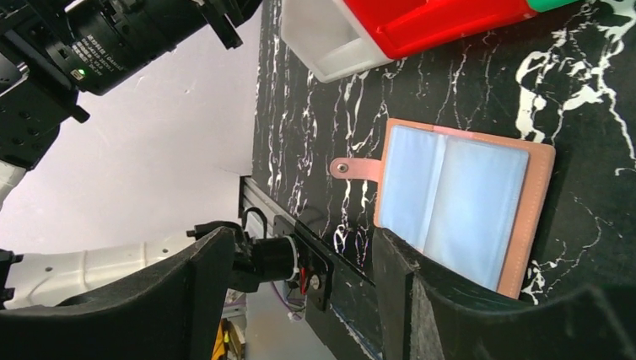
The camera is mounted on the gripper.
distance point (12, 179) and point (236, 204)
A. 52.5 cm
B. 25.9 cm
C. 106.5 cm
A
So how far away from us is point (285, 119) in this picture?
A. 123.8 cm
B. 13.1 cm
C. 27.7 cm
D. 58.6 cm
D
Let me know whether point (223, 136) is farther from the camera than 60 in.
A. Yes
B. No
B
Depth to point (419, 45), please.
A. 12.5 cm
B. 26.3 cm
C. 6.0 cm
B
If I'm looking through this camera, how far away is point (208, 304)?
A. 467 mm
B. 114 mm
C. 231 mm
B
